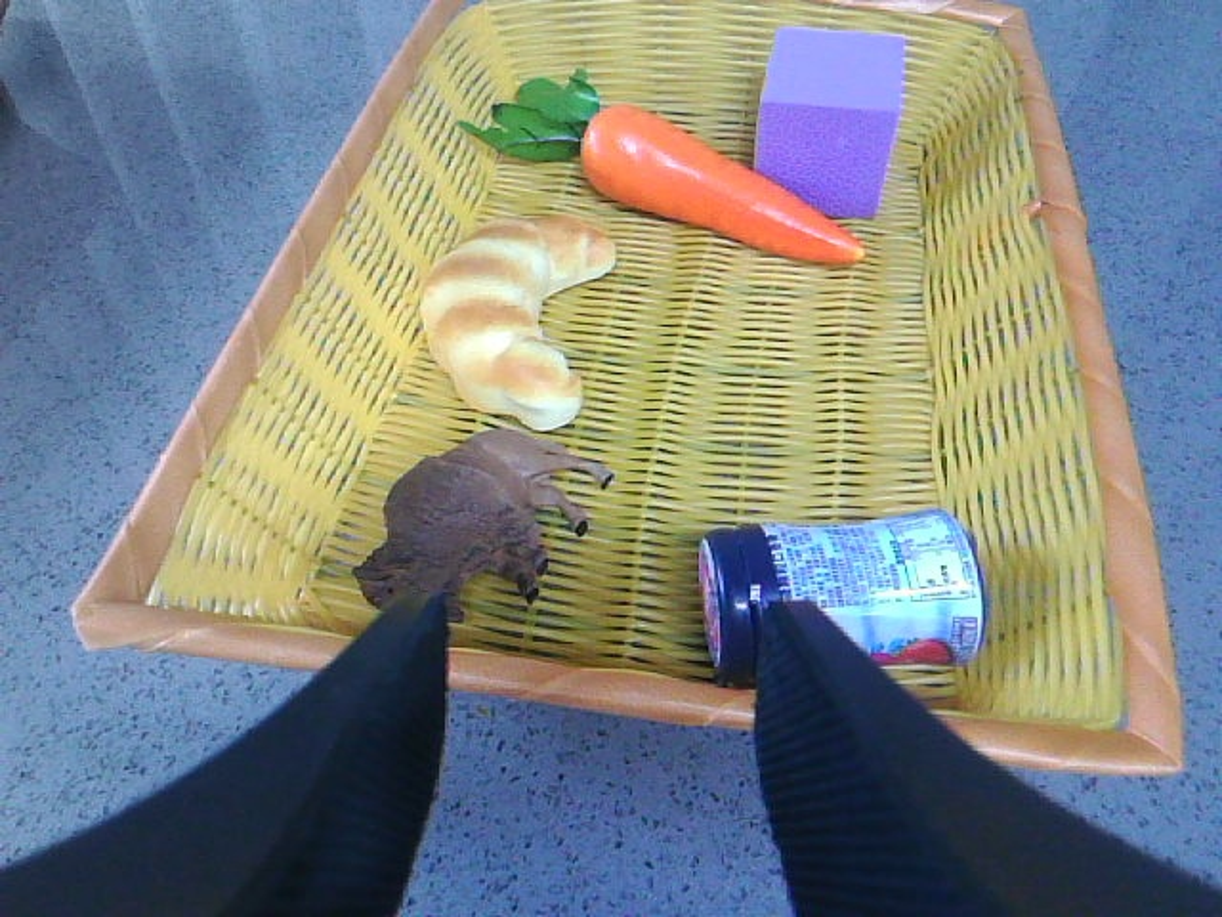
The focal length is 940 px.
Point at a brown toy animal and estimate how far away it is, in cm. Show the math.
Position in the image: (461, 511)
Edge pixels: (394, 487), (546, 563)
Span in pixels = √((546 - 394)² + (563 - 487)²) = 170 px
Actual span ≈ 6.0 cm
Distance from the camera = focal length · actual span / span in pixels = 940 · 6.0 / 170 = 33.2 cm
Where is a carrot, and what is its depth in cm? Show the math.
Position in the image: (642, 161)
Edge pixels: (516, 100), (864, 248)
Span in pixels = √((864 - 516)² + (248 - 100)²) = 378 px
Actual span ≈ 17.8 cm
Distance from the camera = focal length · actual span / span in pixels = 940 · 17.8 / 378 = 44.3 cm
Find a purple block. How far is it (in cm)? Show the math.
Position in the image: (833, 85)
Edge pixels: (761, 108), (897, 131)
Span in pixels = √((897 - 761)² + (131 - 108)²) = 138 px
Actual span ≈ 5.9 cm
Distance from the camera = focal length · actual span / span in pixels = 940 · 5.9 / 138 = 40.2 cm
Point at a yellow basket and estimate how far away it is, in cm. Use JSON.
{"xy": [936, 373], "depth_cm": 38.6}
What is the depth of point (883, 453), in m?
0.366
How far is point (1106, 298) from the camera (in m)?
0.430
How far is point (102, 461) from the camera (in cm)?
37.5
